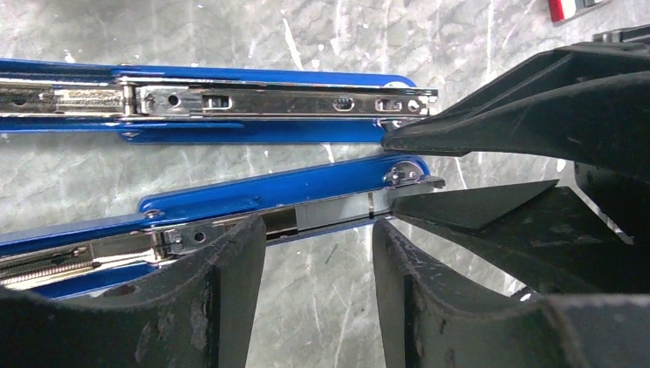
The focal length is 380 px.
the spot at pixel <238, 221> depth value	159 mm
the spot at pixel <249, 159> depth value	183 mm
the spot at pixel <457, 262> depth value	245 mm
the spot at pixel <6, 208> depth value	148 mm
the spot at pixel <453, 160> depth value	233 mm
